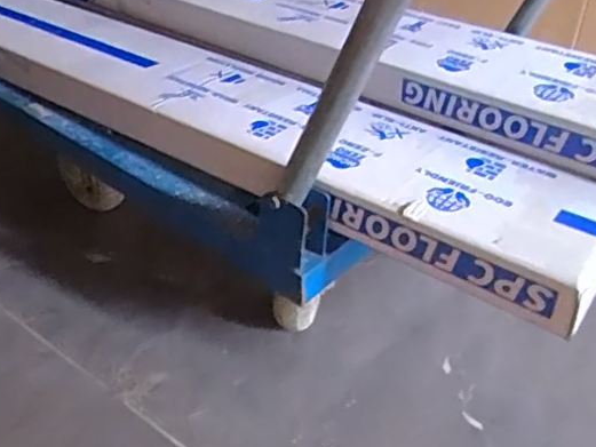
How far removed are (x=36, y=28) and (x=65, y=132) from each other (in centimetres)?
23.7

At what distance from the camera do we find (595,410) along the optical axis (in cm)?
76.1

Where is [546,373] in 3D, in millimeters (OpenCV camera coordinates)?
(314, 189, 812)

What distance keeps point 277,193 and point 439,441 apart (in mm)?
353

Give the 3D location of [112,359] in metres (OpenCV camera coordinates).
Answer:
(-0.228, 0.167, 0.818)

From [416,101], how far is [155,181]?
0.331 metres

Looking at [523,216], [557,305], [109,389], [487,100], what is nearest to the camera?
[557,305]

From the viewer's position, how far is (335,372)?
83.4 cm

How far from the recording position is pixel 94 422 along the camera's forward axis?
0.754 meters

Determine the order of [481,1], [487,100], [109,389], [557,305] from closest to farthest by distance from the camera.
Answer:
[557,305], [487,100], [109,389], [481,1]

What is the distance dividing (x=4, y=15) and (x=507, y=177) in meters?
0.865

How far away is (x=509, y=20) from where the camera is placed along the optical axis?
33.62 inches

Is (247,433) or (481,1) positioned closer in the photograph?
(247,433)

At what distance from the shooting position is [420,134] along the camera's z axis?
735 millimetres

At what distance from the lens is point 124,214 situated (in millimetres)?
1021

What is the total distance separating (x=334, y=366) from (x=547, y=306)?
0.353 meters

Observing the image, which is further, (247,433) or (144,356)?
(144,356)

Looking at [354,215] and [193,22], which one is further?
[193,22]

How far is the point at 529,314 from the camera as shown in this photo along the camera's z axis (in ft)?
1.854

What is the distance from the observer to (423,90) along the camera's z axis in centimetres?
75.4

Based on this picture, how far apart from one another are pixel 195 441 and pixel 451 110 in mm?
479

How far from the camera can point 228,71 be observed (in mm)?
889

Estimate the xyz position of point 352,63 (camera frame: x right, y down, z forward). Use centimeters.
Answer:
(4.4, -12.7, 50.5)
